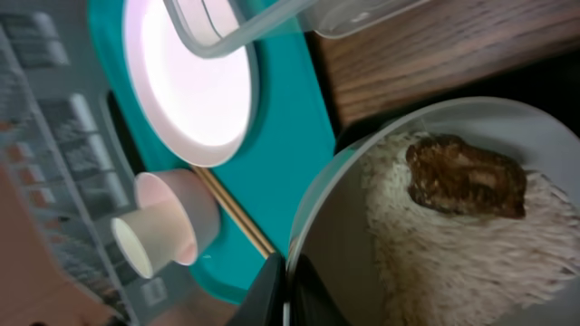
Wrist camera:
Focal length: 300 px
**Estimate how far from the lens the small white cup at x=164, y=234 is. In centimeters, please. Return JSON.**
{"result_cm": 31.6}

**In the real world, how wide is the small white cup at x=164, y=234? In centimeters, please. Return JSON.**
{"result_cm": 12.5}

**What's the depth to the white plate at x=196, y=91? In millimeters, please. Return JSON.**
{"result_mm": 289}

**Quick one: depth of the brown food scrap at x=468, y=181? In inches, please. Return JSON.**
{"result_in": 4.2}

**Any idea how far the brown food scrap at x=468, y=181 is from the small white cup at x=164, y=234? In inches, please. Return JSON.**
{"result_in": 11.7}

